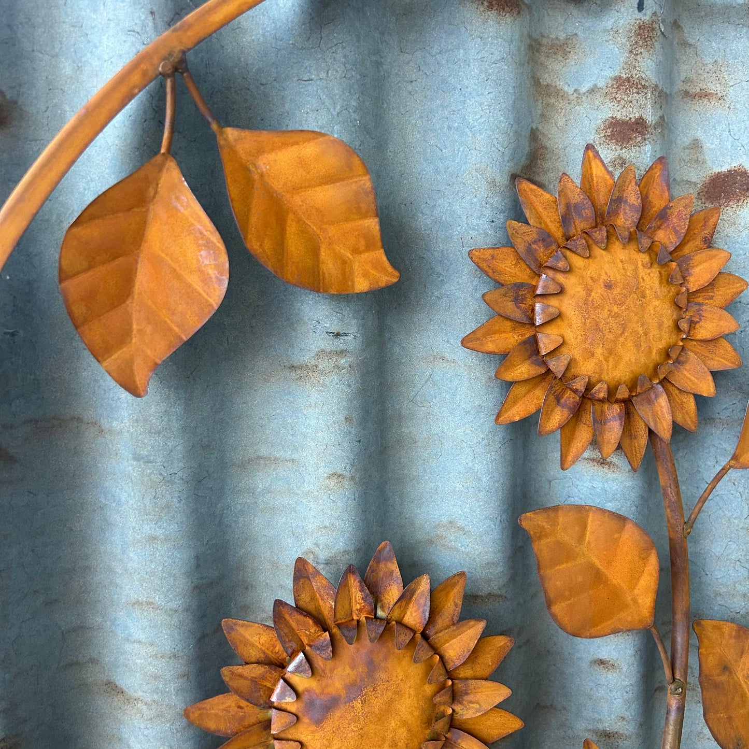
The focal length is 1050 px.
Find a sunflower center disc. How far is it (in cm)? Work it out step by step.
Location: (614, 314)
Endpoints: (611, 396), (617, 237)
Size in the image = sqrt((617 - 611)^2 + (396 - 237)^2) = 159 px
Physical size: about 7.5 cm
Distance from the camera = focal length * physical size / size in the image = 1050 * 7.5 / 159 = 49.5 cm
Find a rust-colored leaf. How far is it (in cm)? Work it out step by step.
Location: (142, 272)
Endpoints: (122, 385), (165, 153)
Size in the image = sqrt((165 - 122)^2 + (385 - 153)^2) = 236 px
Physical size: about 9.8 cm
Distance from the camera = focal length * physical size / size in the image = 1050 * 9.8 / 236 = 43.6 cm
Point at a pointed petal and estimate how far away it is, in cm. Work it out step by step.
Location: (225, 715)
Endpoints: (183, 714), (269, 716)
Size in the image = sqrt((269 - 183)^2 + (716 - 714)^2) = 86 px
Physical size: about 3.9 cm
Distance from the camera = focal length * physical size / size in the image = 1050 * 3.9 / 86 = 47.6 cm
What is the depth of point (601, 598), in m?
0.494
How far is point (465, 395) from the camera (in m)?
0.516
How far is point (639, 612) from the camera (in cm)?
49.4
